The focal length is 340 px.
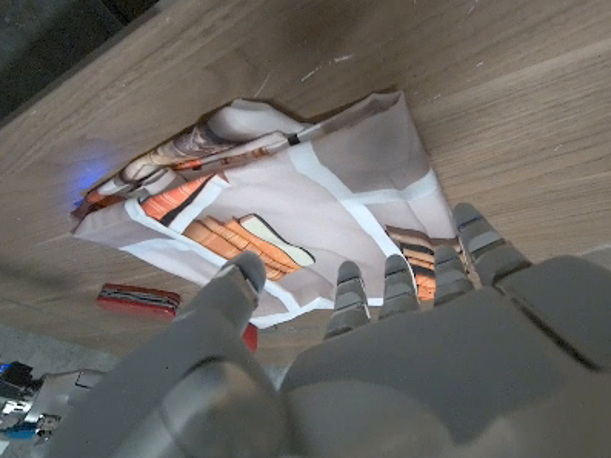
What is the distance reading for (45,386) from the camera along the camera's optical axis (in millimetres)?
474

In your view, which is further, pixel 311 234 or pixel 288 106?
pixel 311 234

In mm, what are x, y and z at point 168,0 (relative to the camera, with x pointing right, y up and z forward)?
(-71, 111, 187)

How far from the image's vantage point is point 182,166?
0.894 ft

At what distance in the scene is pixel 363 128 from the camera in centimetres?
20.9

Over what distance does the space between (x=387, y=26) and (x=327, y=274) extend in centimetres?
25.6

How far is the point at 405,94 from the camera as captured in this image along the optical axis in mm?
202

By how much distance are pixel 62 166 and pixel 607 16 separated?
0.389 meters

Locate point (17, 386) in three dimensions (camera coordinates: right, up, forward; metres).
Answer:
(-0.334, -0.170, 0.438)

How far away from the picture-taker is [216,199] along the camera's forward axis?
0.274 m

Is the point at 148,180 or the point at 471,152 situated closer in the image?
the point at 471,152

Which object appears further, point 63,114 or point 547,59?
point 63,114

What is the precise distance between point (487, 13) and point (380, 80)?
0.201 ft

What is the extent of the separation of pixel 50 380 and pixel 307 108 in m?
0.492

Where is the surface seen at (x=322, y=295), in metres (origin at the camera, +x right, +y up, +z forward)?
(0.023, -0.075, 0.418)

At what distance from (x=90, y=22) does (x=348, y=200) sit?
1.238 metres

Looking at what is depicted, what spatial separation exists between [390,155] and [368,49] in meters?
0.062

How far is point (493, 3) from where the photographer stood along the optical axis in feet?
0.508

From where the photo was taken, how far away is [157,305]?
1.759 feet

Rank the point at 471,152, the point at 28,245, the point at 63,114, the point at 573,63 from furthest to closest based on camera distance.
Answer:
the point at 28,245 → the point at 63,114 → the point at 471,152 → the point at 573,63

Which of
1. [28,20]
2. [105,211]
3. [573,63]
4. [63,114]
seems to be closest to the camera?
[573,63]

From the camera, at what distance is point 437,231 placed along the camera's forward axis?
282mm

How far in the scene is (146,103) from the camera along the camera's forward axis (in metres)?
0.240
